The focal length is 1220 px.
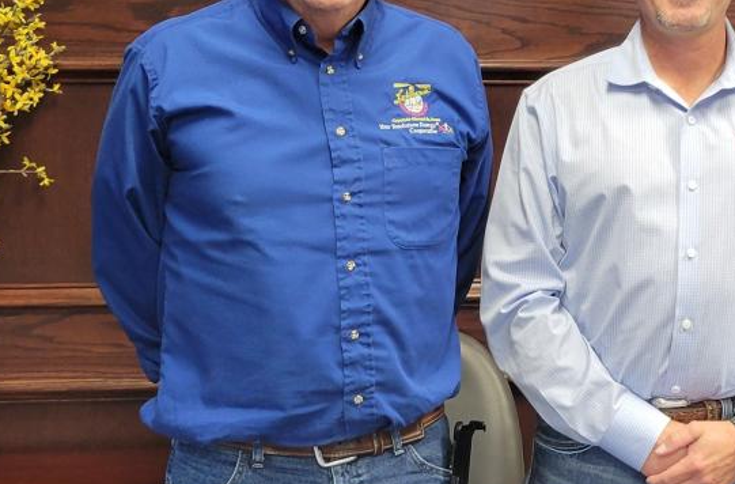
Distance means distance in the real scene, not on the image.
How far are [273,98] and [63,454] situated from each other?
118 centimetres

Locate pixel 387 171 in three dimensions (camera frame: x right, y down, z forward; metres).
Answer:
(0.03, -0.10, 1.75)

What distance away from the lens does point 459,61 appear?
1885 millimetres

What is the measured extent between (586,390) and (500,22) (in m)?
1.00

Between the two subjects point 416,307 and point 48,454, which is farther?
point 48,454

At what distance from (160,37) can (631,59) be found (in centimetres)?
71

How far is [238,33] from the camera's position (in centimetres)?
178

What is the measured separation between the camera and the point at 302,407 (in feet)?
5.64

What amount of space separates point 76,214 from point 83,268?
0.11 m

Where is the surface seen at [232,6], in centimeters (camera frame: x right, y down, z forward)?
(-20, -35, 183)

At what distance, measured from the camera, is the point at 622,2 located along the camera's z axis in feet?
8.22

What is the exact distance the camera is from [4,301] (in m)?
2.59

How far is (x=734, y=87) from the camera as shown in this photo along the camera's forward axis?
1822 millimetres

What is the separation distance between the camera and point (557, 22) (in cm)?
252

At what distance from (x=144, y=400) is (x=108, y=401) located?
0.07m

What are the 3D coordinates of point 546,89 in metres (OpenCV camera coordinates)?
(0.28, -0.24, 1.92)

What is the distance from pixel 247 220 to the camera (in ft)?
5.66

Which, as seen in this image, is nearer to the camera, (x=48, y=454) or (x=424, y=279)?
(x=424, y=279)

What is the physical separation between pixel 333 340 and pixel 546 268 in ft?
1.16

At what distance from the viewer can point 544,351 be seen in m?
1.82

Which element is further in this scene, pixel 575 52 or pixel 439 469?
pixel 575 52
